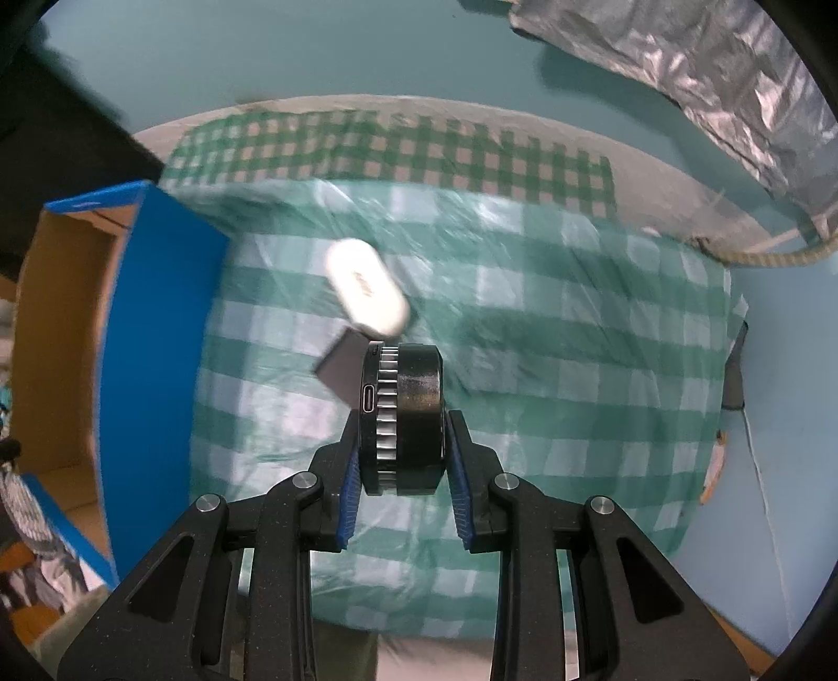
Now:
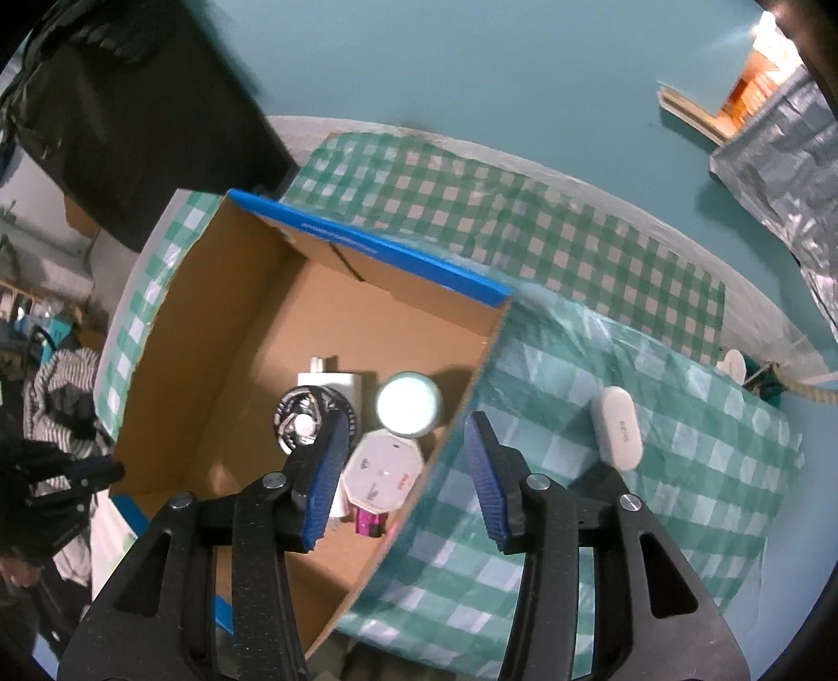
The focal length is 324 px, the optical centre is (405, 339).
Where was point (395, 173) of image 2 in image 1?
[240, 147]
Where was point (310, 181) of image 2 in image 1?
[172, 180]
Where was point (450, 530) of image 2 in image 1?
[231, 440]
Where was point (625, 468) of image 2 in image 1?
[382, 330]
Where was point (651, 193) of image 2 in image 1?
[486, 83]
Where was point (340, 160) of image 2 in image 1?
[194, 153]
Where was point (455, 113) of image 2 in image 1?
[276, 76]
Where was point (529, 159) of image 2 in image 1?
[356, 93]
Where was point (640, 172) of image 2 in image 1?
[465, 66]
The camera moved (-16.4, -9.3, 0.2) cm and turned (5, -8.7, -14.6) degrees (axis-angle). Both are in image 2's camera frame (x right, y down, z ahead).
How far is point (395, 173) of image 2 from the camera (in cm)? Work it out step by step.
In image 1: (240, 147)
Lens distortion: too large to triangulate
Estimated depth ≈ 72.1 cm
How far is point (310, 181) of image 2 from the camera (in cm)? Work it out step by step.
In image 1: (172, 180)
Lens distortion: too large to triangulate
Estimated depth ≈ 75.2 cm
